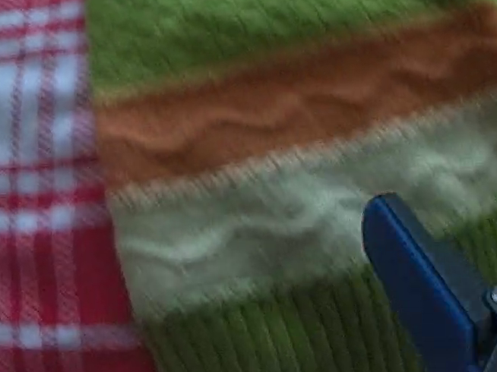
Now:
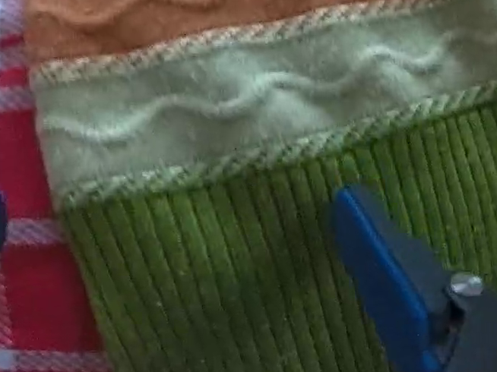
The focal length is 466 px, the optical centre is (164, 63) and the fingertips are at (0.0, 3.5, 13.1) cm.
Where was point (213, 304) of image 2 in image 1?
out of view
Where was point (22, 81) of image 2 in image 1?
[98, 199]
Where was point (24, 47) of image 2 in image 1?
[99, 169]
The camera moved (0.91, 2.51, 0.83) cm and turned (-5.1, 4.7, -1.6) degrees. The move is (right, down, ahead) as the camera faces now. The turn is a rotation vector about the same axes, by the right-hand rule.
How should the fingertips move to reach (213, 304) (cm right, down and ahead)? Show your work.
Match in image 1: out of view, so can't triangulate
Depth by eye ≈ 10.7 cm
Right of the camera ≈ 1.3 cm
Down from the camera ≈ 6.1 cm
Offset = (right, down, depth) − fingertips = (1.3, 6.1, 10.7) − (0.0, 3.5, 13.1) = (1.3, 2.6, -2.4) cm
Would the fingertips close on that exact spot? no
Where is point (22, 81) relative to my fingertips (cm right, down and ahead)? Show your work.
Match in image 1: (98, 199)
Lens distortion: small
With the camera's turn undone = (98, 199) rotated by (5.1, -4.7, 1.6) degrees = (57, 154)
Disparity in y = 154 − 81 = 73 px
Pixels from centre = 154 − 63 = 91 px
Depth = (focal length × move down − pixels from centre × move ahead) ÷ disparity = (466 × 2.51 − 91 × 0.83) ÷ 73 = (1169.66 − 75.53) ÷ 73 = 1094.13 ÷ 73 = 15.0 cm
Right of the camera ≈ -4.7 cm
Down from the camera ≈ 0.6 cm
Offset = (right, down, depth) − fingertips = (-4.7, 0.6, 15.0) − (0.0, 3.5, 13.1) = (-4.7, -2.9, 1.9) cm
Would the fingertips close on that exact spot? no
